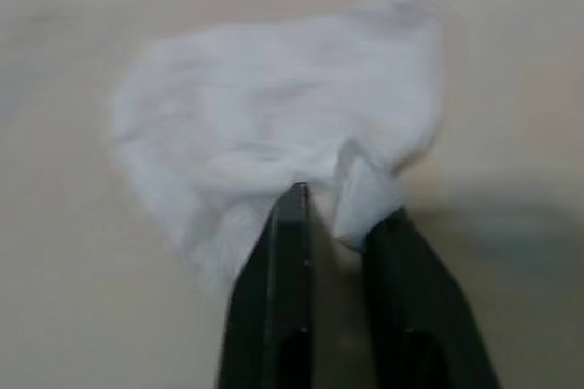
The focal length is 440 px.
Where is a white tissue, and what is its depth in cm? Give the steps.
Position in the image: (231, 113)
Edge pixels: (130, 181), (436, 112)
Size in the image = √((436 − 130)² + (181 − 112)²) = 314 px
Real size ≈ 8.2 cm
Distance from the camera = focal length × real size ÷ size in the image = 440 × 8.2 ÷ 314 = 11.5 cm
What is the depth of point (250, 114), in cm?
12.0
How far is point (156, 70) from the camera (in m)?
0.14
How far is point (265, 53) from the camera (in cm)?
12.8
